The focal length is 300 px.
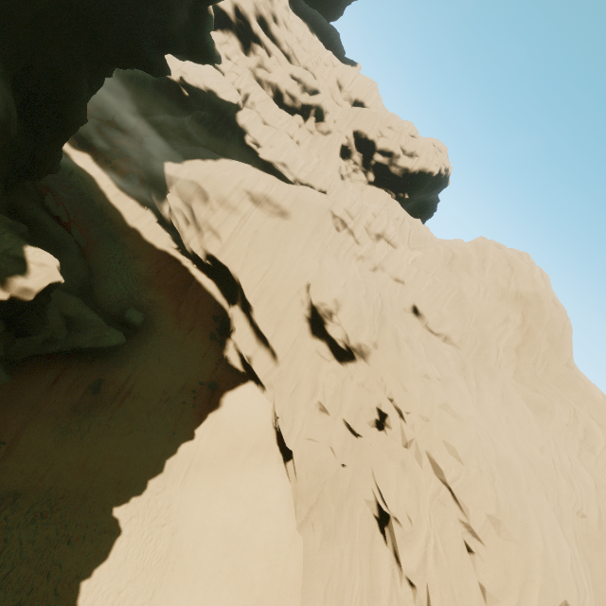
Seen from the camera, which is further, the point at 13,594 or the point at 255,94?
the point at 255,94

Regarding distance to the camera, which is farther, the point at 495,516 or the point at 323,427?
the point at 323,427

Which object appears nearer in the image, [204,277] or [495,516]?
[495,516]

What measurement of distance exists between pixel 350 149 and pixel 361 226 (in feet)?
50.8

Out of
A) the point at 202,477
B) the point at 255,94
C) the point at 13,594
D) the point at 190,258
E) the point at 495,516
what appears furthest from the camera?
the point at 255,94

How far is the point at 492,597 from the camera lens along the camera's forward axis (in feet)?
47.0

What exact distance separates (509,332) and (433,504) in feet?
50.8

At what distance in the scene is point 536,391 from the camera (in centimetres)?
2252

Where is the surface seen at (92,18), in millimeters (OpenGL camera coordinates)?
(-8930, 12061, -12844)

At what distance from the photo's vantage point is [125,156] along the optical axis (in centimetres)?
2995

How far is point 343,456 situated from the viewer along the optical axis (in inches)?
753

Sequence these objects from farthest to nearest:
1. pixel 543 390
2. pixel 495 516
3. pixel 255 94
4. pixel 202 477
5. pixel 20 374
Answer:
pixel 255 94
pixel 543 390
pixel 202 477
pixel 495 516
pixel 20 374

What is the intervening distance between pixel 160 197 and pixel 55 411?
19.8 metres

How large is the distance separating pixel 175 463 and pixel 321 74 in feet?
167

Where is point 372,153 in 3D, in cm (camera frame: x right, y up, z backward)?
(909, 1949, -3959)

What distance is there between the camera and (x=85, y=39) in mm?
13508

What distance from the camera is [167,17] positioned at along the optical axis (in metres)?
14.6

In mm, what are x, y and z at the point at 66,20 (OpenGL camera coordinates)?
(-9880, 11820, -12672)

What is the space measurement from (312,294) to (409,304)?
941 centimetres

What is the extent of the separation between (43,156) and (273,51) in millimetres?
31628

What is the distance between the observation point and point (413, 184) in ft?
139

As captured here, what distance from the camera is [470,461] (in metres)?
17.2

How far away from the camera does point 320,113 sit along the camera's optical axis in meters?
35.9
